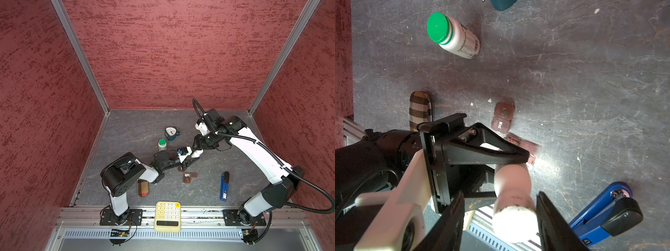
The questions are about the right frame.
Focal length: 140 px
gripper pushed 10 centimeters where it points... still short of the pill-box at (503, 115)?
yep

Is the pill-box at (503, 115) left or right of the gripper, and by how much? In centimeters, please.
1.5 centimeters right

